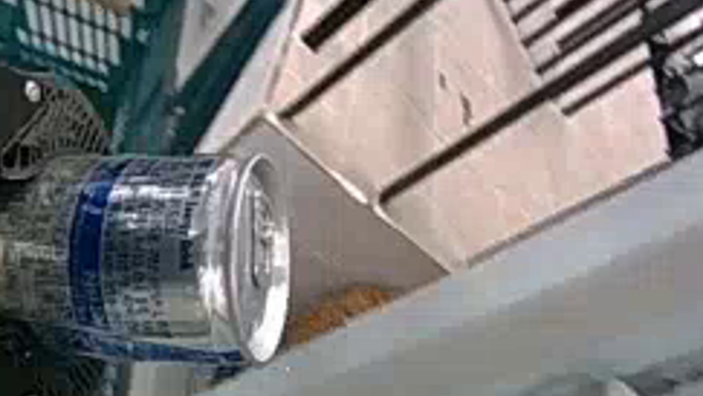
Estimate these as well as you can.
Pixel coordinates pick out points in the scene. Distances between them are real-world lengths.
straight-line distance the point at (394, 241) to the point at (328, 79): 38 cm
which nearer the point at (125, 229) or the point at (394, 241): the point at (125, 229)
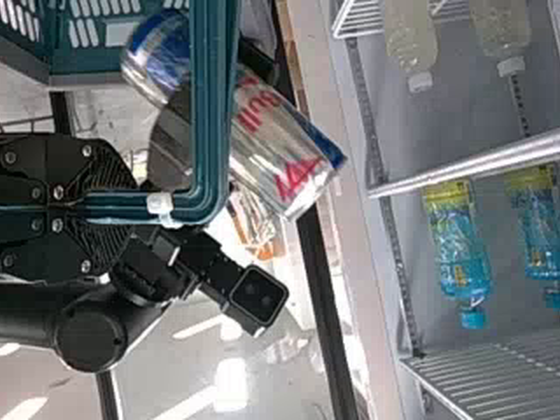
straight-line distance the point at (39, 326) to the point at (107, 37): 34 cm
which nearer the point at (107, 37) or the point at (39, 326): the point at (39, 326)
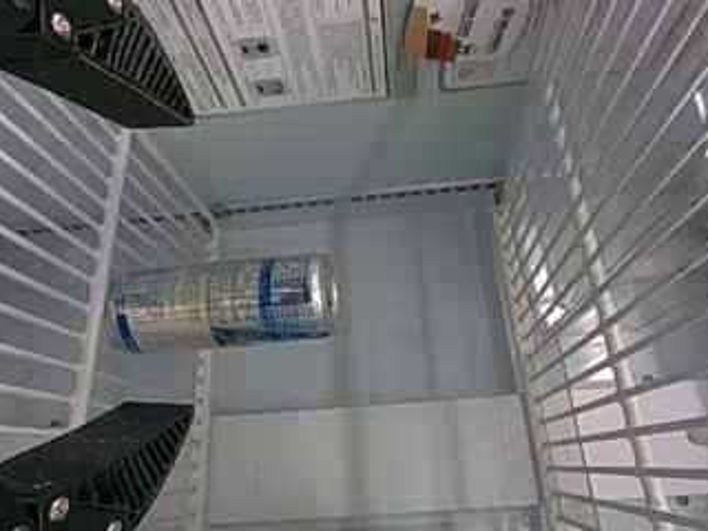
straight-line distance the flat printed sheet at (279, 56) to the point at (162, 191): 15 cm
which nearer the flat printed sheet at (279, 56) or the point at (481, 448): the flat printed sheet at (279, 56)
